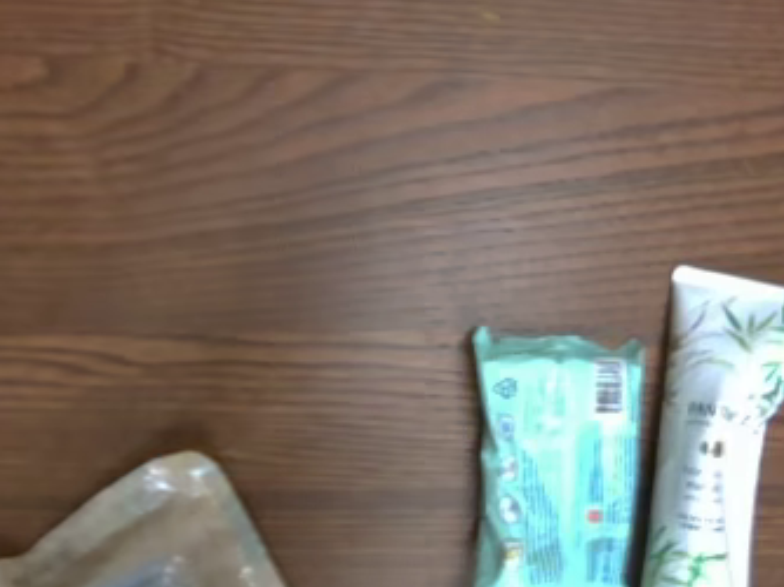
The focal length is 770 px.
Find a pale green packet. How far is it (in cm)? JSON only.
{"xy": [562, 383], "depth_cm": 33.9}
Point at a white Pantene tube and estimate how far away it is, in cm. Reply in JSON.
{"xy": [749, 327], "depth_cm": 34.1}
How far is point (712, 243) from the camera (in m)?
0.37
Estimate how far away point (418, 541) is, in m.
0.36
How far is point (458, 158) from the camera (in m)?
0.36
